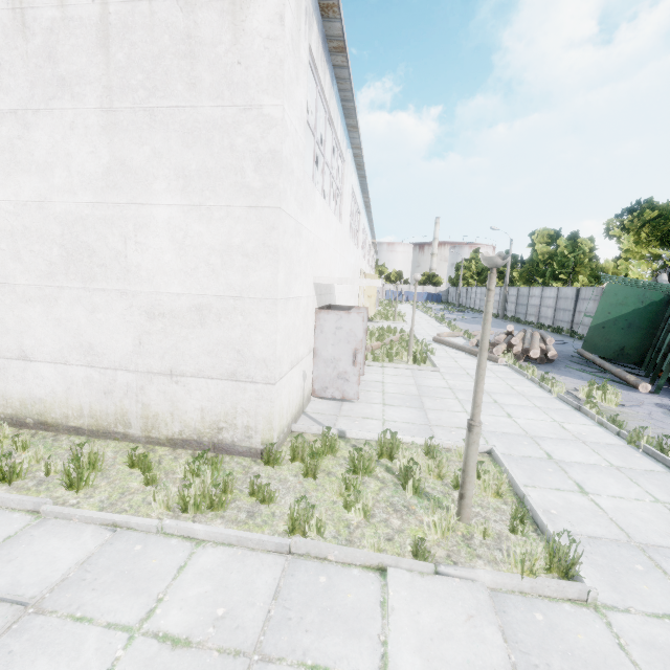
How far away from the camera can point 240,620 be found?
113 inches

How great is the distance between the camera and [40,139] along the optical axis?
5242 millimetres

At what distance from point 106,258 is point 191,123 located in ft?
8.13

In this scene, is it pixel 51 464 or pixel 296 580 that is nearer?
pixel 296 580

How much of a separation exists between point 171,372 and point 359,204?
15.2 metres

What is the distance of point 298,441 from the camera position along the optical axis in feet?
20.2

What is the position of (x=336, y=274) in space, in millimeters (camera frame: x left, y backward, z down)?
(-53, -11234, -2019)

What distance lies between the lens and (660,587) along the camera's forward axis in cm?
343

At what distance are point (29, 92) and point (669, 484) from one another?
11.8 meters

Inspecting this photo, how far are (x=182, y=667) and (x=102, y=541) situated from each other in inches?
70.0

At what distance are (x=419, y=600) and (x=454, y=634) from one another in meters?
0.36

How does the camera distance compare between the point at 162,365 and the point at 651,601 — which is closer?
the point at 651,601

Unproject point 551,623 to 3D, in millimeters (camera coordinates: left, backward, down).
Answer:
(-1931, -2992, 2576)

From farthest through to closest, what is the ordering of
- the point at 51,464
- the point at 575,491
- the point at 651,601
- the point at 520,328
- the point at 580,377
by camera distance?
the point at 520,328
the point at 580,377
the point at 575,491
the point at 51,464
the point at 651,601

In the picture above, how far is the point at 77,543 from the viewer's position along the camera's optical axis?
140 inches

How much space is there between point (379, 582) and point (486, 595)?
1.00 meters

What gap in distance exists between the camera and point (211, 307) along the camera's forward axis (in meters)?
5.23

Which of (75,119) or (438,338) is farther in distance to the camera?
(438,338)

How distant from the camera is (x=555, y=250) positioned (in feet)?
121

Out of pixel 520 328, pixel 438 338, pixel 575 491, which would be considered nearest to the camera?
pixel 575 491

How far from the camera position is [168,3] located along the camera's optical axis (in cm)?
469

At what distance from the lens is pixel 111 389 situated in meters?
5.69

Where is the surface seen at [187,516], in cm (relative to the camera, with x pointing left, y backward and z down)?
(179, -407, 221)
